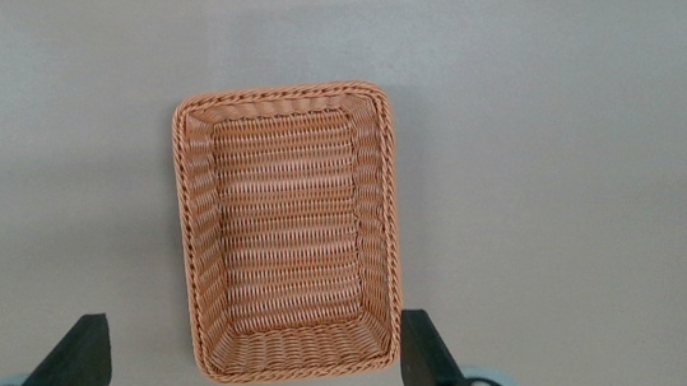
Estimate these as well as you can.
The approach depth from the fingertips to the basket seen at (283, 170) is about 44.3cm.
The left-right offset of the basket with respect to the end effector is 0.9cm to the right.
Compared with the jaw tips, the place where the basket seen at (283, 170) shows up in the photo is higher.
